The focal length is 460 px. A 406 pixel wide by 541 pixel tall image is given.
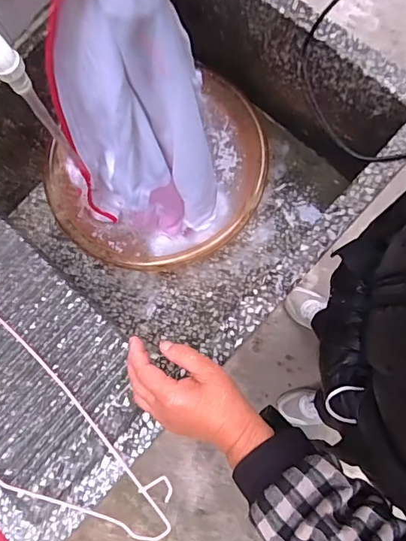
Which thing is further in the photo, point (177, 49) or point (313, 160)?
point (313, 160)

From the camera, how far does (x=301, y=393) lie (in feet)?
4.054

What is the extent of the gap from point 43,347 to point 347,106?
19.17 inches

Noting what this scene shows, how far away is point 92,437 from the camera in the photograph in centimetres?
47.2

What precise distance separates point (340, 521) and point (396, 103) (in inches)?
17.74

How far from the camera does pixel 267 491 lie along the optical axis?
349 millimetres

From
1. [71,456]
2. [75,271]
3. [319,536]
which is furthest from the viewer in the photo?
[75,271]

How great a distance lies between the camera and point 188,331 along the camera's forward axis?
69.9 centimetres

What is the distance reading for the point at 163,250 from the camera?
0.679m

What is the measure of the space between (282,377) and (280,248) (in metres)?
0.645

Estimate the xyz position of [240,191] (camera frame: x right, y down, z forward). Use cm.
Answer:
(5.3, -11.3, 69.5)

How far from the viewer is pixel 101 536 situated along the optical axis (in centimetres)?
117.7

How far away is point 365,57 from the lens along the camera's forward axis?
55.4cm

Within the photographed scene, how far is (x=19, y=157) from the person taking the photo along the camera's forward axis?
0.691 meters

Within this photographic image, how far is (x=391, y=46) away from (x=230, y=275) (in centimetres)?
114.8

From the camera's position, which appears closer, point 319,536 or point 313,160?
point 319,536

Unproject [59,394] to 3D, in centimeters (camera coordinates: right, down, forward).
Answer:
(-16.1, 14.1, 49.2)

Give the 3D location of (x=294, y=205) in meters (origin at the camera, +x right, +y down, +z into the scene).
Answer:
(0.141, -0.097, 0.738)

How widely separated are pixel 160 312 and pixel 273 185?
10.57 inches

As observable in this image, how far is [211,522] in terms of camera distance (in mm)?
1192

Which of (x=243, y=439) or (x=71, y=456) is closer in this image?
(x=243, y=439)

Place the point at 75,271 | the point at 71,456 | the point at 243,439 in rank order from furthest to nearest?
the point at 75,271, the point at 71,456, the point at 243,439

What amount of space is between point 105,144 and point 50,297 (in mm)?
191
